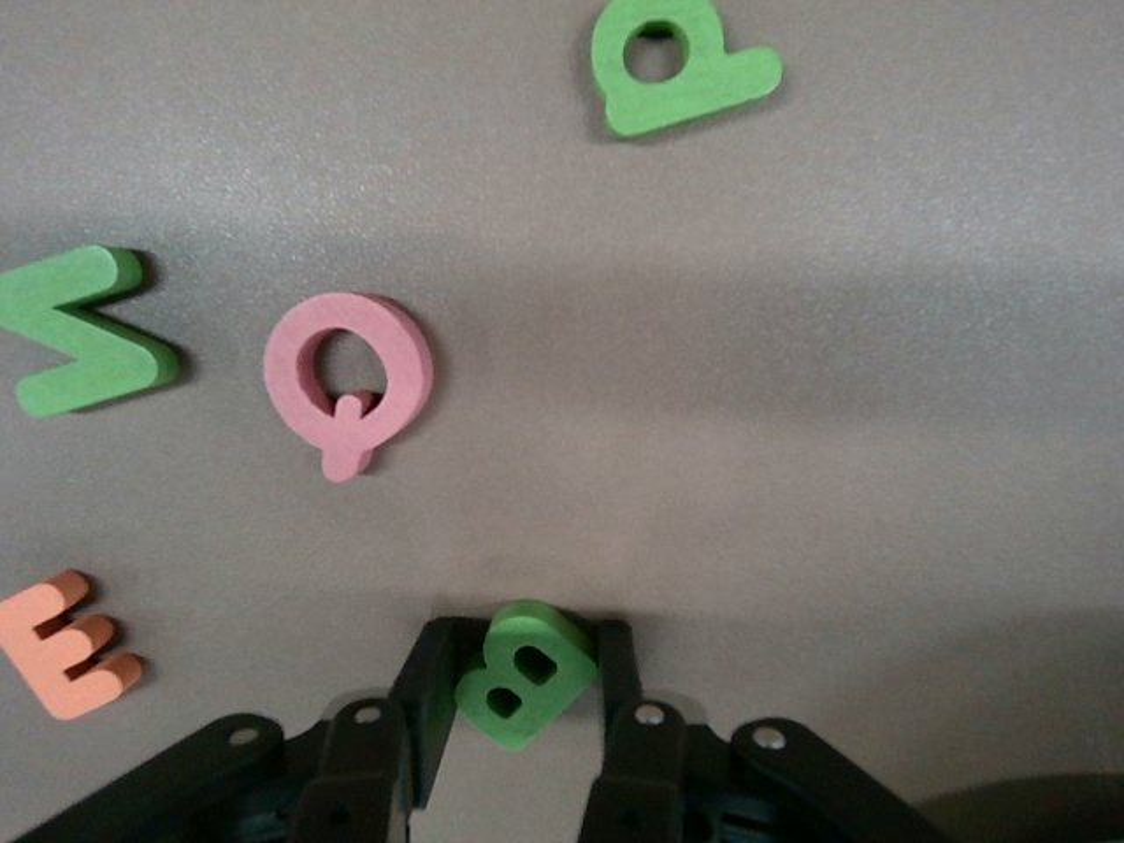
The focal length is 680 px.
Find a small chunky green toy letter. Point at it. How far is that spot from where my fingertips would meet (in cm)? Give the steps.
Where the fingertips would meet: at (524, 686), depth ≈ 16.4 cm
Small chunky green toy letter: at (540, 666), depth ≈ 15.4 cm
Forward = object depth - fingertip depth = 15.4 - 16.4 = -1.0 cm
Right of the fingertips ≈ 0.4 cm
Down from the fingertips ≈ -0.8 cm
Straight-line distance = √(forward² + right² + down²) = √((-1.0)² + 0.4² + (-0.8)²) = 1.3 cm
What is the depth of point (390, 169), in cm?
13.5
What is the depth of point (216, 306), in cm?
14.3
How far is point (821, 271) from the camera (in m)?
0.136
